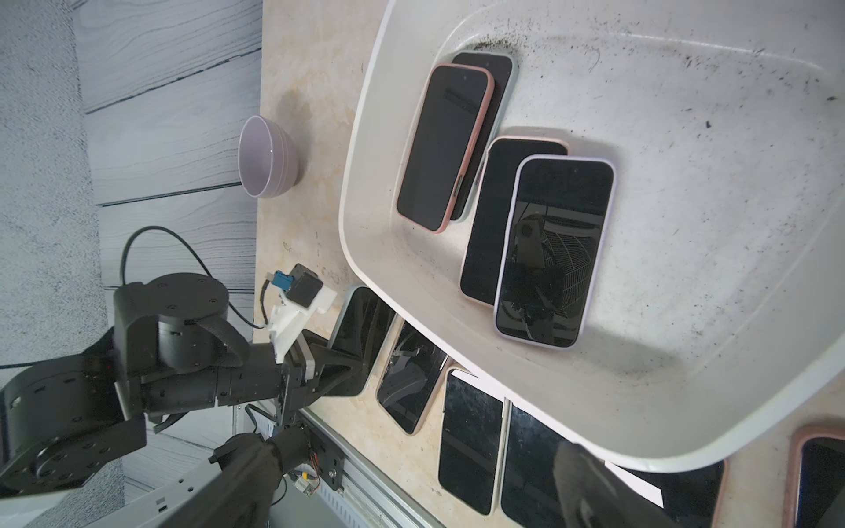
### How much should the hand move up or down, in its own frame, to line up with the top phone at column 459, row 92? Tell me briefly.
The top phone at column 459, row 92 is 10.9 cm up.

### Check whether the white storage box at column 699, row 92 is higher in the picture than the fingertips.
Yes.

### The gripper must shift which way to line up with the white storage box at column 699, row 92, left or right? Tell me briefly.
Right.

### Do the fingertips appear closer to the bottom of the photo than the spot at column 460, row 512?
No.

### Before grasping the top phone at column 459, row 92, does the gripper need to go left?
no

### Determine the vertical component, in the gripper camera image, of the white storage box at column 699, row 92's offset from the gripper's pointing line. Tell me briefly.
Roughly 10.3 cm up.

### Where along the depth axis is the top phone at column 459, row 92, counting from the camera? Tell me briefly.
Roughly 29.0 cm from the viewpoint.

